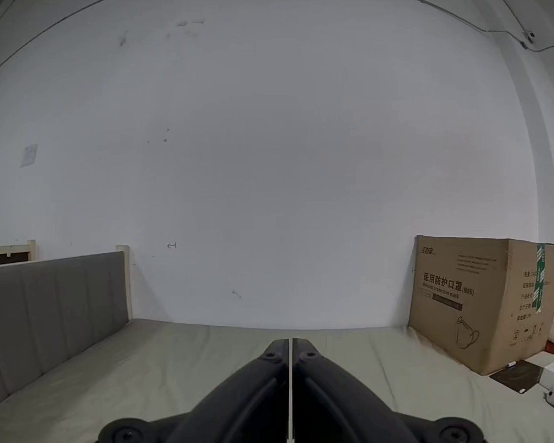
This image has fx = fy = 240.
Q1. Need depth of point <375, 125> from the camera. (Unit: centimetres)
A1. In this image, the depth of point <375, 125> is roughly 115.4 cm.

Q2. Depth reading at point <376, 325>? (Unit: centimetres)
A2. The camera is separated from point <376, 325> by 109.1 cm.

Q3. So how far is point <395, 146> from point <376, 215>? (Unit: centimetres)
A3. The distance from point <395, 146> to point <376, 215> is 41.0 cm.

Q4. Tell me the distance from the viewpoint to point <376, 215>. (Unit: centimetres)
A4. The camera sees point <376, 215> at a depth of 112.8 cm.

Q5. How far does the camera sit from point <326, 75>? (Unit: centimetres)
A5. The depth of point <326, 75> is 117.0 cm.

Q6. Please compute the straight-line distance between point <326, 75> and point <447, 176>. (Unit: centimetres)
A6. Point <326, 75> and point <447, 176> are 90.5 cm apart.

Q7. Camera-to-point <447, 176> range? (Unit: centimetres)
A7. The distance between the lens and point <447, 176> is 113.9 cm.

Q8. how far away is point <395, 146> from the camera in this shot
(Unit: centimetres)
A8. The photo places point <395, 146> at a depth of 114.8 cm.

